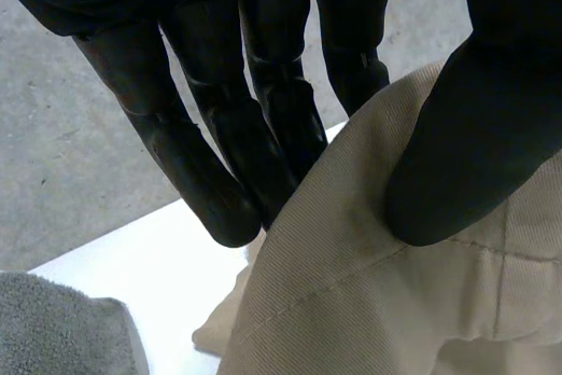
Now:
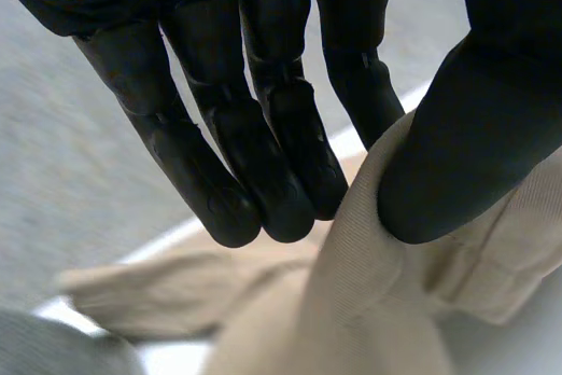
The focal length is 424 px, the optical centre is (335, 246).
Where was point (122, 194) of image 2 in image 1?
[130, 163]
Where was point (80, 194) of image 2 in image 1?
[91, 160]
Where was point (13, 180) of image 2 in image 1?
[30, 143]
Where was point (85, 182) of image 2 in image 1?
[97, 150]
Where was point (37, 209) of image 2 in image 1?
[50, 171]
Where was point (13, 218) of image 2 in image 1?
[28, 178]
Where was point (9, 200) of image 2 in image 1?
[25, 161]
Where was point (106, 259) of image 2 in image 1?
[111, 222]
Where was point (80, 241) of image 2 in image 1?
[88, 204]
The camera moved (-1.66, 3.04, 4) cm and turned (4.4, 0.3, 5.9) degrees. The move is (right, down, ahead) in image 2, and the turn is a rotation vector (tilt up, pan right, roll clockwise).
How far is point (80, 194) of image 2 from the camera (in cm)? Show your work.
Match in image 1: (91, 160)
Lens distortion: small
With the camera's turn undone = (91, 160) rotated by (-4.4, -0.3, -5.9) degrees = (85, 219)
Parallax in y = 219 - 194 = 25 px
Pixels from centre = 219 - 246 = -27 px
Depth = (focal length * move down - pixels from centre * move ahead) / parallax = (424 * 3.04 - (-27) * 4) / 25 = (1288.96 - (-108)) / 25 = 1396.96 / 25 = 55.9 cm
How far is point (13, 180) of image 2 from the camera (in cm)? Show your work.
Match in image 1: (30, 143)
Lens distortion: small
With the camera's turn undone = (30, 143) rotated by (-4.4, -0.3, -5.9) degrees = (23, 208)
Parallax in y = 208 - 180 = 28 px
Pixels from centre = 208 - 246 = -38 px
Depth = (focal length * move down - pixels from centre * move ahead) / parallax = (424 * 3.04 - (-38) * 4) / 28 = (1288.96 - (-152)) / 28 = 1440.96 / 28 = 51.5 cm
